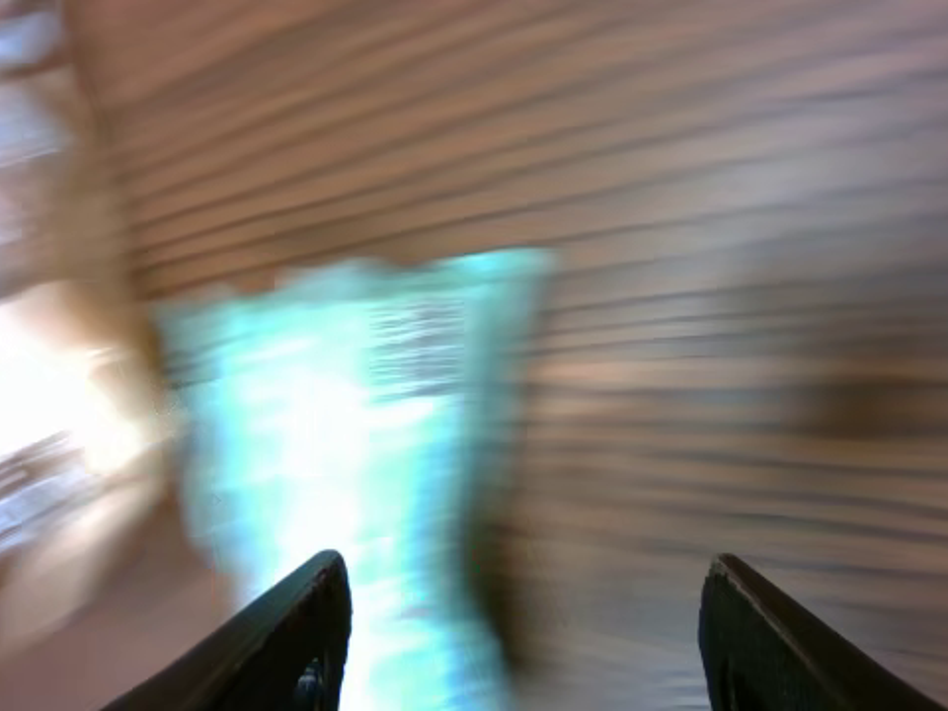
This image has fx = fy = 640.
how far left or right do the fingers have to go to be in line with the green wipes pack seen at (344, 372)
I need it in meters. left by 0.045m
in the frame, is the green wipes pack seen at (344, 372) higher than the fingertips yes
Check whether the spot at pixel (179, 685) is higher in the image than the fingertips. no
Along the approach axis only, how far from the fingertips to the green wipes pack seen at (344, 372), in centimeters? around 7.2cm
